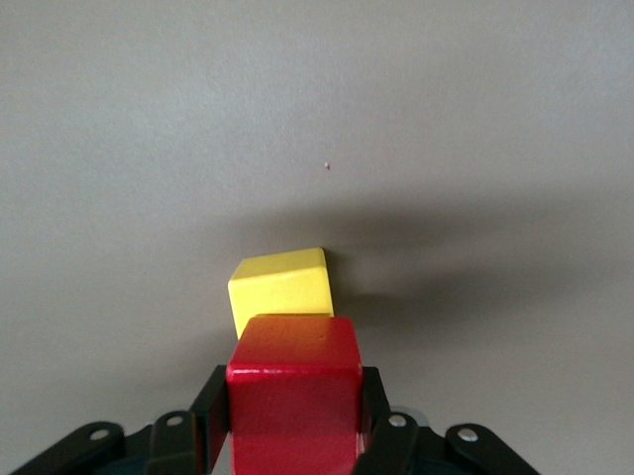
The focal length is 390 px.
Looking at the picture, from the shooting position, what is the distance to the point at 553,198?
23.3 centimetres

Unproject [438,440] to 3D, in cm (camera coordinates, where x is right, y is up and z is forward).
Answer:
(3.5, -5.9, 11.3)

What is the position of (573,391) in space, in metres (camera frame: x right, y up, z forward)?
(0.173, -0.103, 0.261)

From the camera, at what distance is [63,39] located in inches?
8.09

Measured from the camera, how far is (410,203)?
0.230 metres

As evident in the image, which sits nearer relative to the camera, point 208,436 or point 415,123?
point 208,436

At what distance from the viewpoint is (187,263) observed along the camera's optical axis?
233mm

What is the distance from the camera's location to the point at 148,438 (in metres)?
0.114

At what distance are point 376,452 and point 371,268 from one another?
0.148 m

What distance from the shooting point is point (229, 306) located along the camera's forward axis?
23.9 centimetres

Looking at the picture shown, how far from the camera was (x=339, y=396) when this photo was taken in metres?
0.141

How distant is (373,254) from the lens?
23.6 centimetres

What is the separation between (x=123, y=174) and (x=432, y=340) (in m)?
0.215

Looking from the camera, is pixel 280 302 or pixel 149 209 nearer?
pixel 280 302

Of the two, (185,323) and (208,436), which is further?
(185,323)

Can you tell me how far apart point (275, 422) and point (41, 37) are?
0.231m

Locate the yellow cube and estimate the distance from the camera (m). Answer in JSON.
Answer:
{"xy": [282, 287], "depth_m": 0.189}
